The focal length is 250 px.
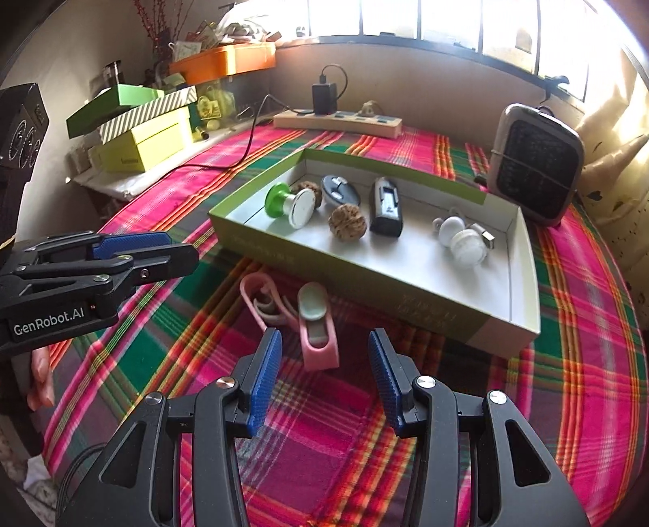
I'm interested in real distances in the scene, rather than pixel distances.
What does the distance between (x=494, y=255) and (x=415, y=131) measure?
37.6 centimetres

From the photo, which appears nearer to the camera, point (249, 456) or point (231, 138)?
point (249, 456)

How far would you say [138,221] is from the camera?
0.247 m

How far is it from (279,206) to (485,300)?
179mm

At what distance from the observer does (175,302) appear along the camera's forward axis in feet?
0.545

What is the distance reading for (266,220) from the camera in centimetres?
22.1

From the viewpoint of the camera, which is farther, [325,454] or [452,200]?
[452,200]

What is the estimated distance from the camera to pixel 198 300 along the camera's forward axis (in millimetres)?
167

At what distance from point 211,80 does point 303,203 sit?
501mm

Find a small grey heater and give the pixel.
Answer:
(535,163)

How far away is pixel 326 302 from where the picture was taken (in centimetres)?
13.7

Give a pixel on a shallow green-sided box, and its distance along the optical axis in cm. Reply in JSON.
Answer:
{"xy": [429, 314], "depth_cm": 13.1}

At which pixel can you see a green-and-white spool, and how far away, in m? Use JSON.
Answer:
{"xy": [290, 202], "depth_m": 0.195}

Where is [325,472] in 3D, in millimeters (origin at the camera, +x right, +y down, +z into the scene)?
(2, 99, 94)

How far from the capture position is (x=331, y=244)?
0.646ft

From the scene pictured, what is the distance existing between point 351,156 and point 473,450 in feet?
0.846

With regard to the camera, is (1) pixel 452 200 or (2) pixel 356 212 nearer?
(2) pixel 356 212

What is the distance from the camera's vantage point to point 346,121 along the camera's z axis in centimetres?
39.6

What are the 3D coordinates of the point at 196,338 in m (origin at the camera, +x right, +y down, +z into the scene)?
(-0.083, 0.044, 0.146)

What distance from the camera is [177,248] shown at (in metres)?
0.119
